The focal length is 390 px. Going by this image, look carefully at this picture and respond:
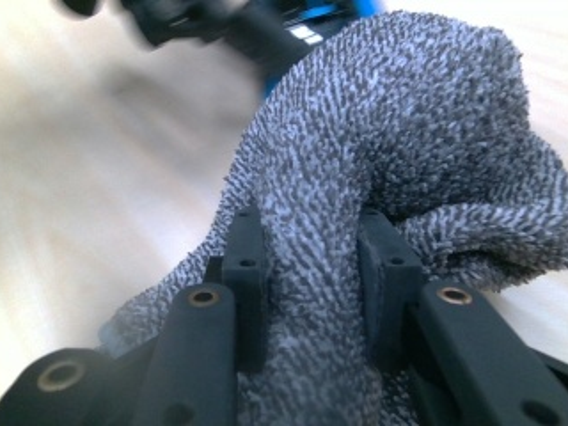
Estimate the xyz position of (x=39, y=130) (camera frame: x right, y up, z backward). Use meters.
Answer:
(-0.152, 0.051, -0.233)

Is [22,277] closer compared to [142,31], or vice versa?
[142,31]

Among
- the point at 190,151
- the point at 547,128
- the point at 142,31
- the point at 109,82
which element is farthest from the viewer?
the point at 109,82

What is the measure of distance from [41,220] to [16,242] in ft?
0.053

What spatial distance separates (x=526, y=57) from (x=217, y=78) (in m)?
0.159

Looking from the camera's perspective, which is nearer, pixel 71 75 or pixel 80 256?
pixel 80 256

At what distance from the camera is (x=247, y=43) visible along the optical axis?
0.504 feet

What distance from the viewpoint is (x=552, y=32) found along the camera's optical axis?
19.2 centimetres

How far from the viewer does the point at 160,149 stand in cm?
20.6

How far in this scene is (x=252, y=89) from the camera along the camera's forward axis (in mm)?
213

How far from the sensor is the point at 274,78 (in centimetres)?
17.1

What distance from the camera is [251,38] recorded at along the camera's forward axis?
0.498 feet

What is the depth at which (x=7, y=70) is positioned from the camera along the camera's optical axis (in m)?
0.269

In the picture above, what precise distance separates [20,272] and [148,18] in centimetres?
14.0

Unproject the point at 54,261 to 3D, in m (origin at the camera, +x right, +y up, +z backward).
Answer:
(-0.114, -0.024, -0.187)

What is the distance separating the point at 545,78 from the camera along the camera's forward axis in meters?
0.181

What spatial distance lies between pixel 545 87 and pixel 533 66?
0.045 ft
